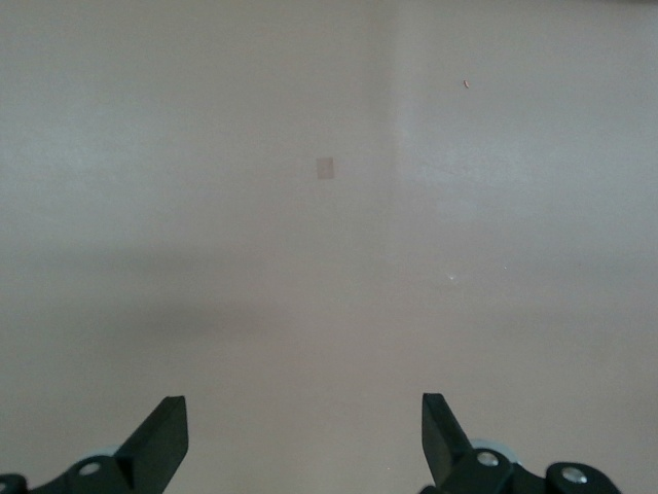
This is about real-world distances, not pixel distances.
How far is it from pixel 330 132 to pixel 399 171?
0.368 feet

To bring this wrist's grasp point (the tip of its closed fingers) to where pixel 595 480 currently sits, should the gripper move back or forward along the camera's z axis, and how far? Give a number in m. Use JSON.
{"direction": "back", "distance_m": 0.072}

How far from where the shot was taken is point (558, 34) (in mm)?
553

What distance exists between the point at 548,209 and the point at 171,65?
1.879ft

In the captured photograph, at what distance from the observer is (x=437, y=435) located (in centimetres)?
12.7

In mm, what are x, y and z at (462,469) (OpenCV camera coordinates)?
(33, 55, 100)

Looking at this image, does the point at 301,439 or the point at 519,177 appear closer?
the point at 519,177

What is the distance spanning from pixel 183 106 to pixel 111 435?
500mm

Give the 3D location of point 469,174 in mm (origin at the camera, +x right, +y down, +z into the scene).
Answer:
(198, -111, 574)

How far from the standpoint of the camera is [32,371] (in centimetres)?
58.2

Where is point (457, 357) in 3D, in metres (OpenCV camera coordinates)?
(0.191, 0.162, 0.608)

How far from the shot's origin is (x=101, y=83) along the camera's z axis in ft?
1.76

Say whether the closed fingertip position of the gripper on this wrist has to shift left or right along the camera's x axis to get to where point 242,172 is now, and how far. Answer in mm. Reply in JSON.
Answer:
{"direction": "left", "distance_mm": 116}

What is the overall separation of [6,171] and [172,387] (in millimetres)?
381

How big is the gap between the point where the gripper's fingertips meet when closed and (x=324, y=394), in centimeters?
46.9

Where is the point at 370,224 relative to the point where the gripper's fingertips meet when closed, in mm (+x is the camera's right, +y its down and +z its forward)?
(66, -101, 413)

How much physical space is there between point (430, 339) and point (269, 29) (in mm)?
497

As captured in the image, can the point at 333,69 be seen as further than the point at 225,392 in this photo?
No

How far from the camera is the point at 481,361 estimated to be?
61.1 cm

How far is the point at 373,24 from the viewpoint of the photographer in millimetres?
541

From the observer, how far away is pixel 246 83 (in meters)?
0.55

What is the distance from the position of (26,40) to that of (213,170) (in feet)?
0.96

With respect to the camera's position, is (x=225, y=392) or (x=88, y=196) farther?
(x=225, y=392)

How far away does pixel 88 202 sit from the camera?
55.5cm

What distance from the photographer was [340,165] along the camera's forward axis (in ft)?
1.85
